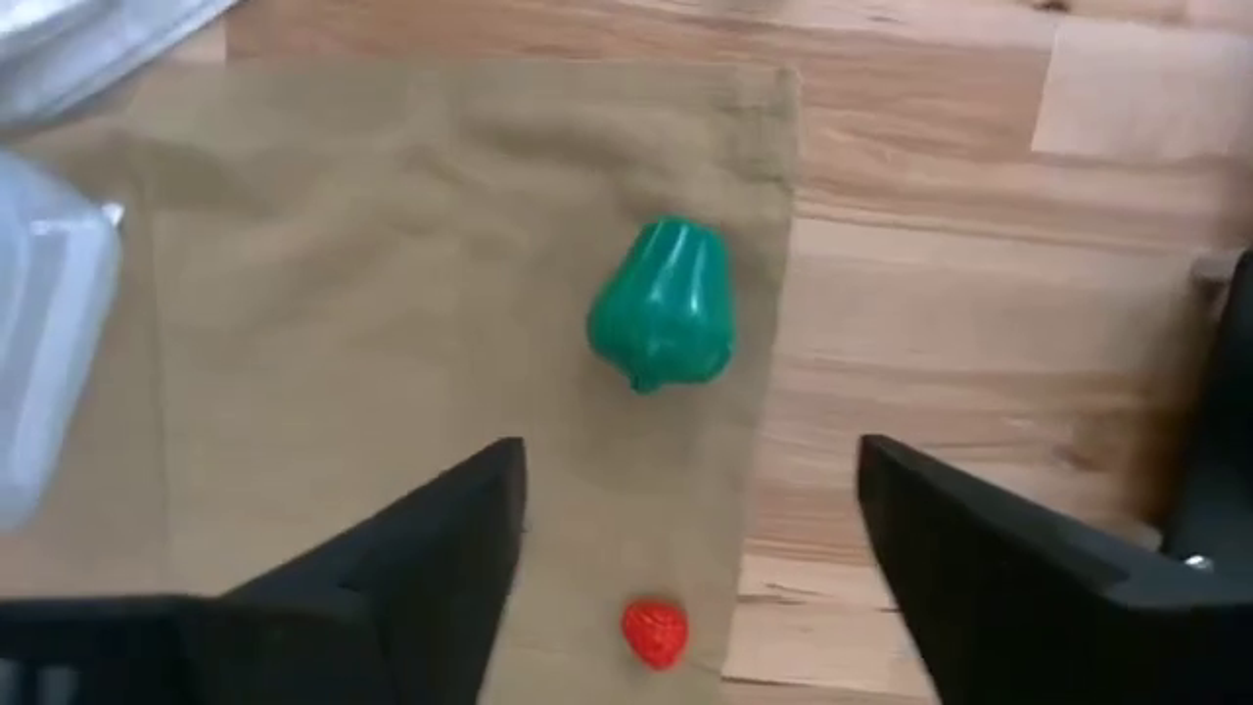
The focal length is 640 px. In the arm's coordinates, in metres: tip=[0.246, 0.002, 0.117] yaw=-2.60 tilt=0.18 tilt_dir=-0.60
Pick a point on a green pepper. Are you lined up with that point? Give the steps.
Green pepper: at (664, 302)
Going straight down, the gripper lands at: (694, 351)
Offset right in the picture ≈ -0.010 m
Offset up in the picture ≈ 0.016 m
Picture right, in the arm's axes = (cos(yaw), sin(yaw)) = (cos(-2.60), sin(-2.60)) = (-0.857, -0.516)
Picture up, in the arm's axes = (-sin(yaw), cos(yaw)) = (0.516, -0.857)
Move = offset right · picture right + offset up · picture up = -0.010 · (-0.857, -0.516) + 0.016 · (0.516, -0.857) = (0.017, -0.009) m
Goal = tip + move = (0.246, 0.002) + (0.017, -0.009) = (0.263, -0.007) m
Length of the move = √(0.017² + (-0.009)²) = 0.019 m
Lined up (within 0.02 m)? 0.019 < 0.02, so yes
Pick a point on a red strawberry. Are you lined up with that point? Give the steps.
Red strawberry: at (656, 631)
Going straight down, the gripper lands at: (694, 351)
Offset right in the picture ≈ -0.014 m
Offset up in the picture ≈ -0.121 m
Picture right, in the arm's axes = (cos(yaw), sin(yaw)) = (cos(-2.60), sin(-2.60)) = (-0.857, -0.516)
Picture up, in the arm's axes = (-sin(yaw), cos(yaw)) = (0.516, -0.857)
Move = offset right · picture right + offset up · picture up = -0.014 · (-0.857, -0.516) + (-0.121) · (0.516, -0.857) = (-0.050, 0.111) m
Goal = tip + move = (0.246, 0.002) + (-0.050, 0.111) = (0.196, 0.113) m
Length of the move = √((-0.050)² + 0.111²) = 0.122 m
Lined up (within 0.02 m)? 0.122 ≥ 0.02, so no
